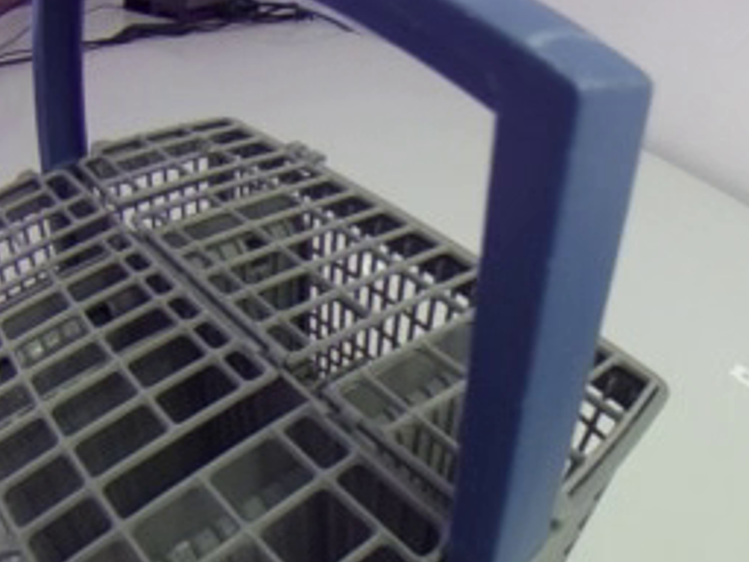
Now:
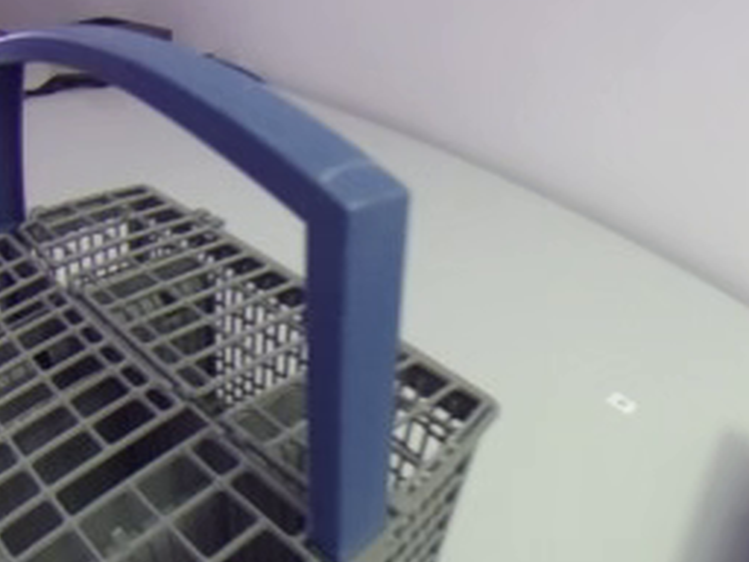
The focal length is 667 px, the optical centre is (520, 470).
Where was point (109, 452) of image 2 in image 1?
[176, 433]
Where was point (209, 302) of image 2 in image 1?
[304, 249]
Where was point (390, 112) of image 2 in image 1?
hidden
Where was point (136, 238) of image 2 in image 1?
[217, 174]
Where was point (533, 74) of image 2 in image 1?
[642, 26]
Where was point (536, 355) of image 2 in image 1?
[657, 322]
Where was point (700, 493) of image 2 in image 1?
out of view
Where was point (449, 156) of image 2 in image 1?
hidden
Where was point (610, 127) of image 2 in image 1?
[724, 84]
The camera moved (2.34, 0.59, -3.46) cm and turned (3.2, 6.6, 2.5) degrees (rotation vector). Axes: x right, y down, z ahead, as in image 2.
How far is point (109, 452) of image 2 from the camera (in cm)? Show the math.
Match in image 1: (176, 433)
Lens distortion: too large to triangulate
Depth by eye ≈ 14.3 cm
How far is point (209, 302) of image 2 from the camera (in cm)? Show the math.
Match in image 1: (304, 249)
Lens distortion: too large to triangulate
Depth by eye ≈ 21.0 cm
